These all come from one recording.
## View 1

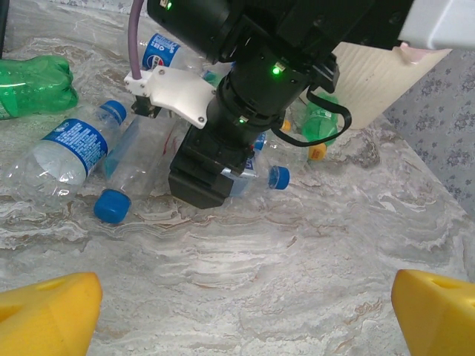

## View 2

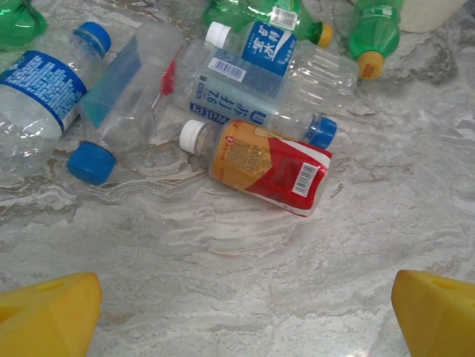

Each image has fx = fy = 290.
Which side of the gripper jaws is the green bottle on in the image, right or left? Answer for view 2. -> Right
